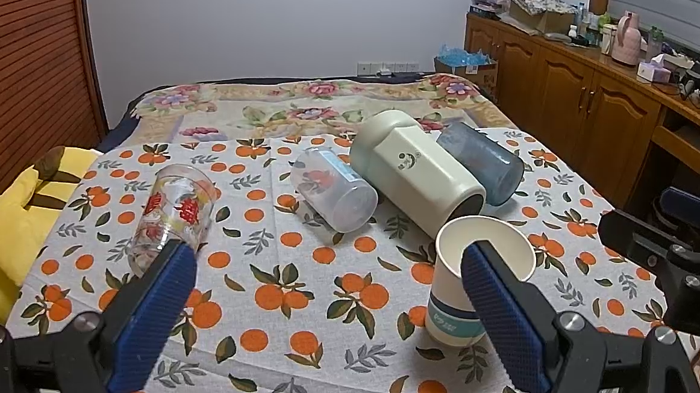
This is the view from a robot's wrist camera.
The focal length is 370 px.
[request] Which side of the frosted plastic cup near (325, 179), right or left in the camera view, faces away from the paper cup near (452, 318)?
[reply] Left
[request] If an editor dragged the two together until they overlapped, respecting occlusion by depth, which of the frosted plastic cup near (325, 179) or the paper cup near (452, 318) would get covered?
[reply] The frosted plastic cup
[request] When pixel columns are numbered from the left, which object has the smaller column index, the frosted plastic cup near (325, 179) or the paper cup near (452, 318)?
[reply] The frosted plastic cup
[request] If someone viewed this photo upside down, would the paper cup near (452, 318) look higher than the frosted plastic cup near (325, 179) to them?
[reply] Yes
